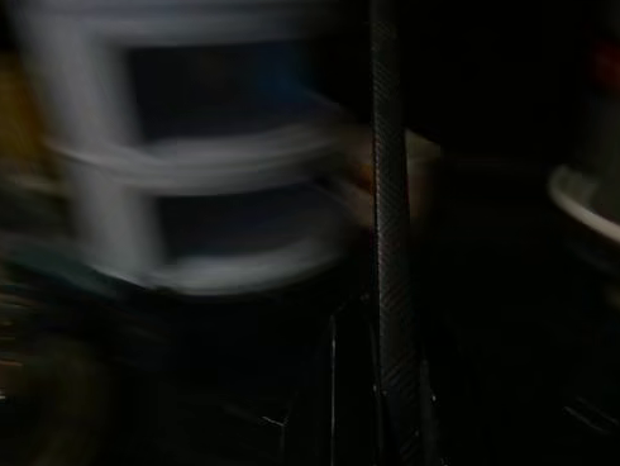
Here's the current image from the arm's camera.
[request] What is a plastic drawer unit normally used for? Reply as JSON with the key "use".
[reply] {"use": "storing and organizing small items"}
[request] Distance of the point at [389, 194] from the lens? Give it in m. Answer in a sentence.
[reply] I'd say 0.087 m.
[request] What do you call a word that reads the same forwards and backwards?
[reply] It is called a palindrome.
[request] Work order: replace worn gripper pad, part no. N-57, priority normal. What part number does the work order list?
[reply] N-57
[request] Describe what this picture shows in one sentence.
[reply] A dark, motion-blurred scene shows a pale white-framed object with two dark panels on the left and a dark, textured upright strip in front.
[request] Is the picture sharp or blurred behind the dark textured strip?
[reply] The background is blurred, as if the camera was moving.
